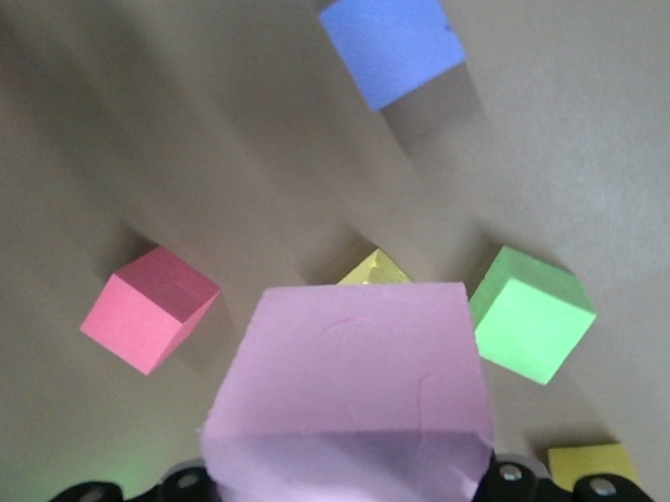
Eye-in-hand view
**Question:** Seen from the camera, does reaching the green block at [532, 309] from its left put the hand between the pink block at [153, 302] and the green block at [532, 309]?
A) yes B) no
**Answer:** A) yes

**Question:** If I drag the green block at [532, 309] straight toward the pink block at [153, 302], which way does it move in the image, left or right?
A) left B) right
**Answer:** A) left

**Question:** Sorting detections by x descending, would the yellow block at [572, 463] come before or after an object sitting exactly at the image centre?
A) after B) before
**Answer:** B) before

